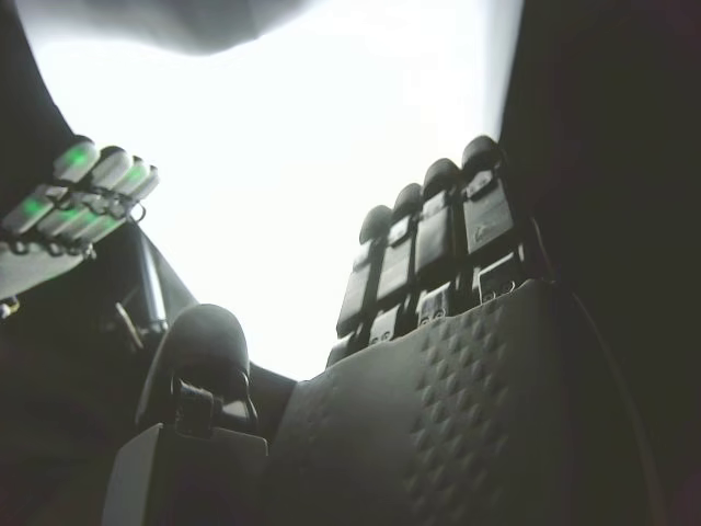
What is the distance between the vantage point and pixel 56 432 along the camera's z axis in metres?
0.807

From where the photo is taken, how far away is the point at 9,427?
0.748m

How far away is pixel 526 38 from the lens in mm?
299

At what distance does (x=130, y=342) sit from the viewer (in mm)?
534

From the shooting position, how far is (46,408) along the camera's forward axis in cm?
78.9

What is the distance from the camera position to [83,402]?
83.2 cm

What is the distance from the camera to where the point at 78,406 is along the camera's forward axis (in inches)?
32.54
